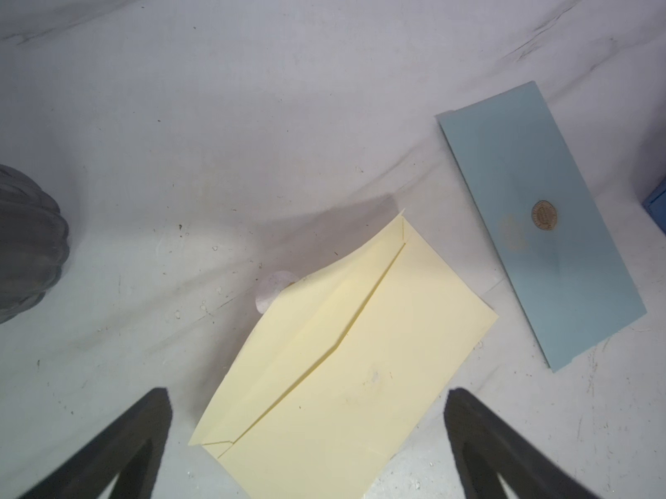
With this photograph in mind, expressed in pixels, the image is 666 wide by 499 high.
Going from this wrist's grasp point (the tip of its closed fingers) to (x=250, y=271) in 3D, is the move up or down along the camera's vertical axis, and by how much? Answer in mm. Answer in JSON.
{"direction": "up", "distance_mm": 34}

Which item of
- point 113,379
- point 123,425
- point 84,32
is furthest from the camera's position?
point 84,32

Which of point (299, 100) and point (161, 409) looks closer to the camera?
point (161, 409)

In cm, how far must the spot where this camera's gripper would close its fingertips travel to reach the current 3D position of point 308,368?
12.1

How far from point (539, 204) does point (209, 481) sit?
0.336m

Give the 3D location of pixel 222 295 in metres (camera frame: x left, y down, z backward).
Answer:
(0.084, 0.032, -0.206)

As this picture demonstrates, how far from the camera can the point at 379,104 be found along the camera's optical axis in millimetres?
248

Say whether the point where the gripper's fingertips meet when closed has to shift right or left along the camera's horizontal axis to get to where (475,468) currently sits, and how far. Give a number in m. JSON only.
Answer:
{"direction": "right", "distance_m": 0.049}

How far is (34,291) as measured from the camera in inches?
6.73

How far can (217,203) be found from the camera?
21.4 centimetres

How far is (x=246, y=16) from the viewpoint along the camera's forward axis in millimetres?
236

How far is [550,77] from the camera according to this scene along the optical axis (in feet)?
0.934

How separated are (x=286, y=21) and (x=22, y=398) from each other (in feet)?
1.111

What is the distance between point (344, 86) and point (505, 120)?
0.150 m

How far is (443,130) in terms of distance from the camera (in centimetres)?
25.6

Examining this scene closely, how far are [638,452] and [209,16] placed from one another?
49.8 centimetres

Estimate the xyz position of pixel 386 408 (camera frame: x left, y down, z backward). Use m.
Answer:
(-0.040, 0.113, -0.219)

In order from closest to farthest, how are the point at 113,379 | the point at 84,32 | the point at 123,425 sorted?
1. the point at 123,425
2. the point at 113,379
3. the point at 84,32

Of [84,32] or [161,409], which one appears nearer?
[161,409]

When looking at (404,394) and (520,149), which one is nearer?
(404,394)

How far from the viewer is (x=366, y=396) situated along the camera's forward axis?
0.217 meters

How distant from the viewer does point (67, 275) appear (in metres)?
0.190

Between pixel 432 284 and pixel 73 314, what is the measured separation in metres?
0.272

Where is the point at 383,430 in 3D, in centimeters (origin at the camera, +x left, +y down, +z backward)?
(-3.7, 12.8, -21.7)

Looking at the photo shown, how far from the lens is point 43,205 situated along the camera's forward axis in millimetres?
182

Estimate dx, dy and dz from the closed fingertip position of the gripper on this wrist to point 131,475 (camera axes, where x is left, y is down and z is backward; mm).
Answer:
(49, 10, 20)

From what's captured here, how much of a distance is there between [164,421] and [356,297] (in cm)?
15.5
